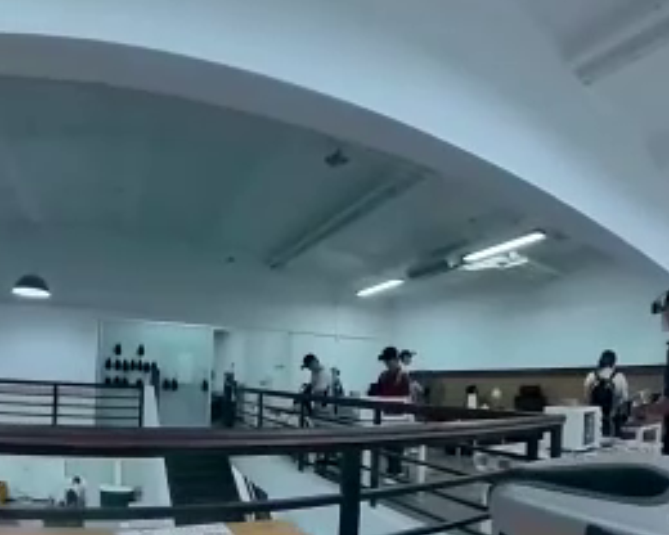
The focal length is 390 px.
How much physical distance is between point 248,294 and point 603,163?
6051 millimetres

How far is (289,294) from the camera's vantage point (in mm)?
7738

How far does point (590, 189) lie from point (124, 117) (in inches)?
177.20

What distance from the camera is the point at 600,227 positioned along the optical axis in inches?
115.68

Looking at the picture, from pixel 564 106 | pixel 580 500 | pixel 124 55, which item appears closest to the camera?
pixel 580 500

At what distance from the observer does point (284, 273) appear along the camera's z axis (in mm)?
7822

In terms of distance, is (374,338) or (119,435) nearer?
(119,435)

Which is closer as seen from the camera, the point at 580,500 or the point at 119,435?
the point at 580,500

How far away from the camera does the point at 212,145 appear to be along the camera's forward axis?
182.92 inches

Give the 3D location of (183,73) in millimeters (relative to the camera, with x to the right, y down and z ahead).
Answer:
(-597, -840, 1544)

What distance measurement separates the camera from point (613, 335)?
5611 millimetres

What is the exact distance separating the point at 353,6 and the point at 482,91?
95.8 centimetres

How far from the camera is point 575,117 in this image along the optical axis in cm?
326.6

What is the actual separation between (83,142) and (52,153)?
506 millimetres

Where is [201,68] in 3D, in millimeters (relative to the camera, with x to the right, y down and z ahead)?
(-518, -849, 1541)

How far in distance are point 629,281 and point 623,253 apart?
3089 mm

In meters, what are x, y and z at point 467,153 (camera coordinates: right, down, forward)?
(0.728, -0.641, 2.182)

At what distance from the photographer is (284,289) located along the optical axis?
7736 mm

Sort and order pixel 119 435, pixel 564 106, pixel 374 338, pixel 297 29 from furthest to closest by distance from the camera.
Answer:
1. pixel 374 338
2. pixel 564 106
3. pixel 297 29
4. pixel 119 435

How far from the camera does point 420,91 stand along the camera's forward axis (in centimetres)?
213.7

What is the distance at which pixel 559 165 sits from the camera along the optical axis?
2.799 meters

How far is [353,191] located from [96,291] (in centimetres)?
479.5
